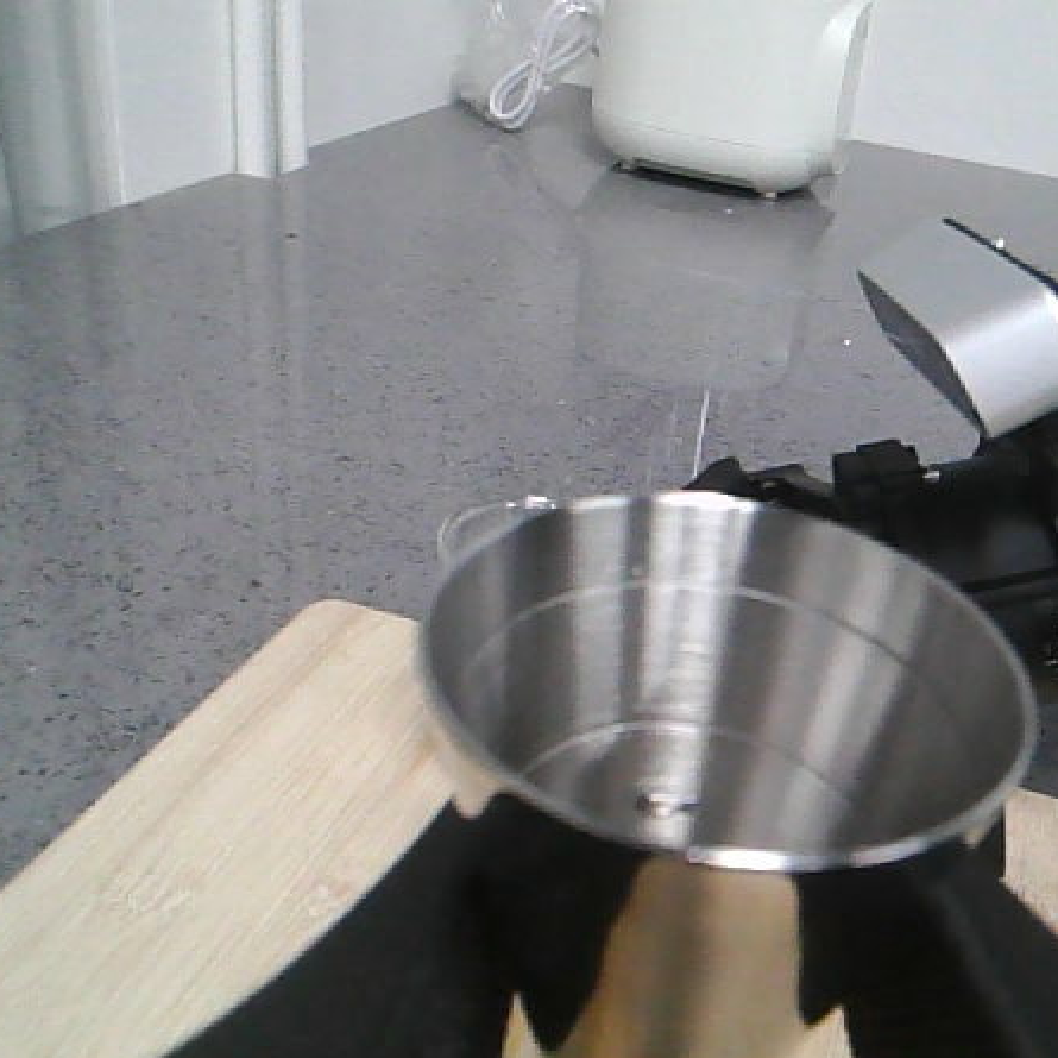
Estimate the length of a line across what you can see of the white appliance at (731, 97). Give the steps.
Real size ~ 21.0 cm
Edge pixels: (595, 97), (852, 97)
Size in the image = 852 - 595 = 257 px
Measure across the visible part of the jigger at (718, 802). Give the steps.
Real size ~ 4.4 cm
Edge pixels: (483, 856), (1035, 731)
Size in the image = sqrt((1035 - 483)**2 + (856 - 731)**2) = 566 px
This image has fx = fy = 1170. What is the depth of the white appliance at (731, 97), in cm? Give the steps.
Distance = focal length * real size / size in the image = 1170 * 21.0 / 257 = 95.6 cm
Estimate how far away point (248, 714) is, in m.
0.305
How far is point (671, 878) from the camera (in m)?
0.074
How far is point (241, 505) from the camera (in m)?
0.428
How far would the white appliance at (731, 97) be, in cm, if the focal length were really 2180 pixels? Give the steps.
Distance = focal length * real size / size in the image = 2180 * 21.0 / 257 = 178.1 cm
